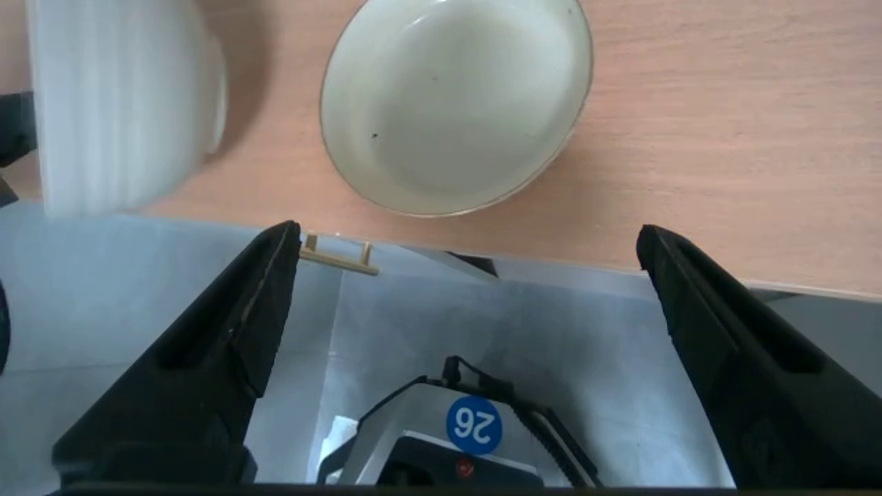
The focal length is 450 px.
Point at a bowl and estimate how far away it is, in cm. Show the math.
Location: (458, 84)
Endpoints: (321, 108), (582, 108)
Size in pixels = 582 - 321 = 261 px
Real size ≈ 14.3 cm
Distance from the camera = focal length × real size / size in pixels = 450 × 14.3 / 261 = 24.7 cm
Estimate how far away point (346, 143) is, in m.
0.258
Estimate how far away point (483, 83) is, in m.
0.257
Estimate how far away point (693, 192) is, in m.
0.213
